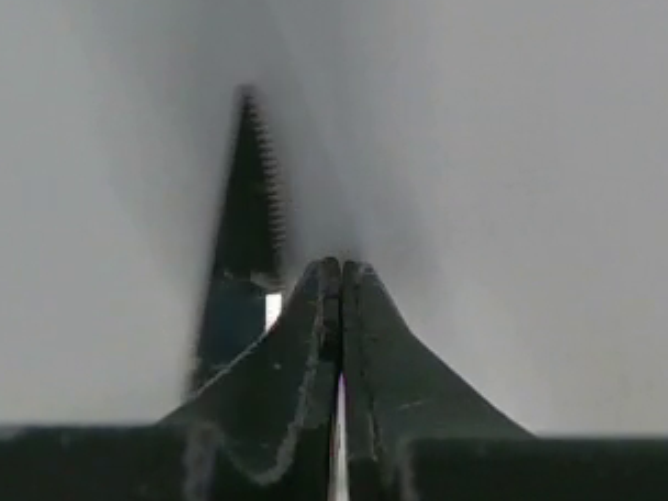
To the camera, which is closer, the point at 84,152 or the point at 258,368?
the point at 258,368

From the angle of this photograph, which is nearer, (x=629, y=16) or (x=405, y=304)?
(x=629, y=16)

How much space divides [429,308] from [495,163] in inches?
1.20

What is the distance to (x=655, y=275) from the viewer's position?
0.500 ft

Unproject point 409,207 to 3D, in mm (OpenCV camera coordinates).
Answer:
(13, -8, 149)

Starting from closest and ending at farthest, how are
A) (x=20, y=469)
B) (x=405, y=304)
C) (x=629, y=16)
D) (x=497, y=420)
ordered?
(x=20, y=469) < (x=497, y=420) < (x=629, y=16) < (x=405, y=304)

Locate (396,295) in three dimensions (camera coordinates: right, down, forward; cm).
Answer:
(1.1, 0.8, 15.8)

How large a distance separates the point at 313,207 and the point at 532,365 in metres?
0.052

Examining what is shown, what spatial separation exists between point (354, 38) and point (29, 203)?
6.5 centimetres

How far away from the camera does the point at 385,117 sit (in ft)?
0.464

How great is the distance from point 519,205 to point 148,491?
4.78 inches

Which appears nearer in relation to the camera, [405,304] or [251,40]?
[251,40]

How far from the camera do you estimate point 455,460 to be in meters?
0.034

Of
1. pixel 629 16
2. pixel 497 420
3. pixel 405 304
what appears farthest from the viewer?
pixel 405 304

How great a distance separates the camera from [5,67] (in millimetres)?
141

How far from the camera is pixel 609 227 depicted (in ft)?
0.487

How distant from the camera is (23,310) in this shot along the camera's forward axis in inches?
6.45

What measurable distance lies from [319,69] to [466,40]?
0.95 inches

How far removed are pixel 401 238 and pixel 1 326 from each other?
0.257 ft

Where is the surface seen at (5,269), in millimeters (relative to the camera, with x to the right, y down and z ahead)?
(-61, 3, 160)

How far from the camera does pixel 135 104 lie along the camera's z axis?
0.468ft

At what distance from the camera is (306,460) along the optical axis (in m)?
0.069

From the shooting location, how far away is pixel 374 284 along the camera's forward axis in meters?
0.133
